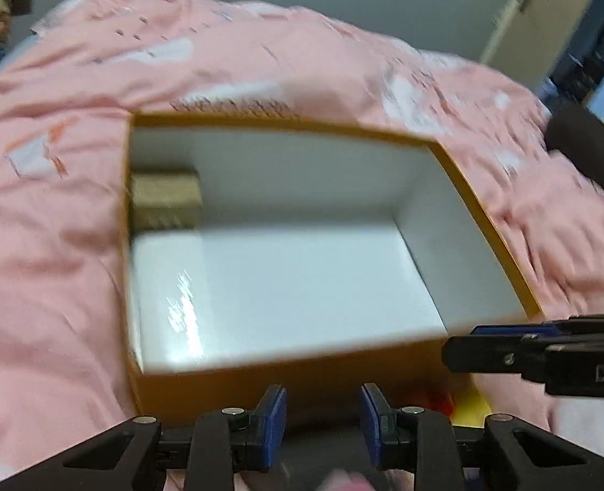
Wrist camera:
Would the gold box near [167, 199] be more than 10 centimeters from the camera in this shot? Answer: yes
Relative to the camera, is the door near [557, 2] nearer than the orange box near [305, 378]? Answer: no
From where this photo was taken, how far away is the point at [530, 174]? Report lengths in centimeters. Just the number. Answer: 51.4
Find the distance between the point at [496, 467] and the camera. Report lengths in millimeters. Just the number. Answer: 72
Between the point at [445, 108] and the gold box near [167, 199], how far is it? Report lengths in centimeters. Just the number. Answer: 60.5
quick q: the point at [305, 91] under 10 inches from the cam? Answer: no
